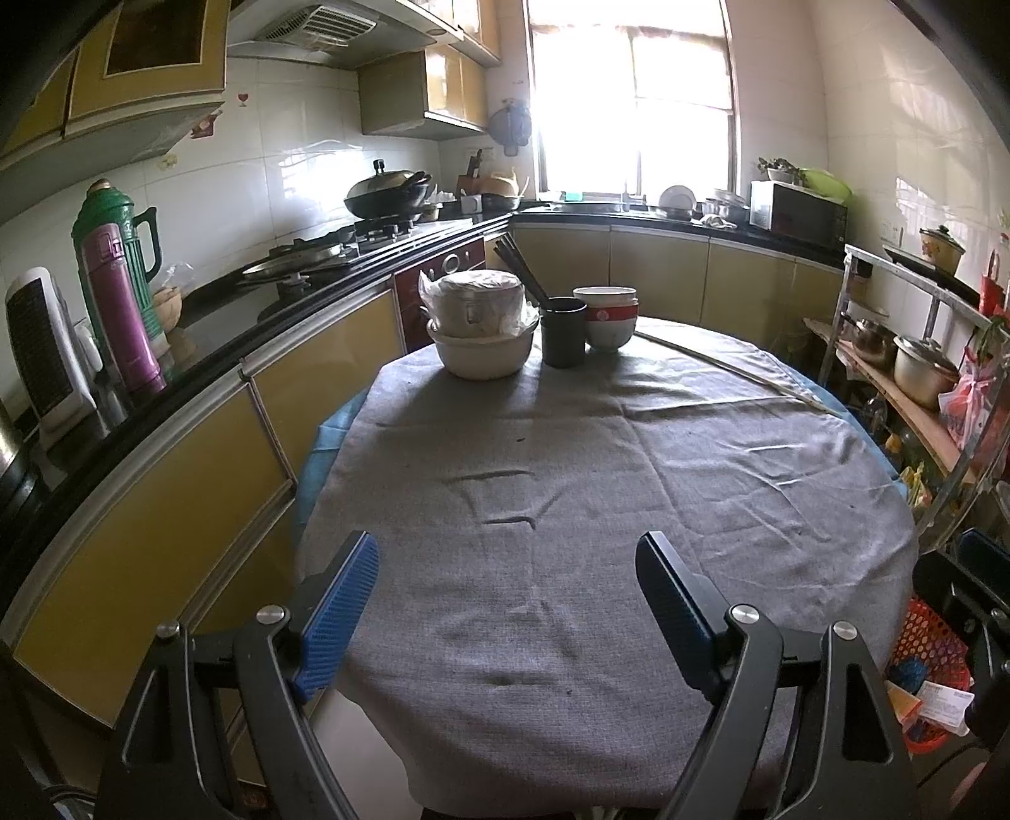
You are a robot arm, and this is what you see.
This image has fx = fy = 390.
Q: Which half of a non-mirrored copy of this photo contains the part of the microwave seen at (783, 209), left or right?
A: Right
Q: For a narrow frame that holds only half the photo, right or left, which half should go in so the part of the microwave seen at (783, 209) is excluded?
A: Left
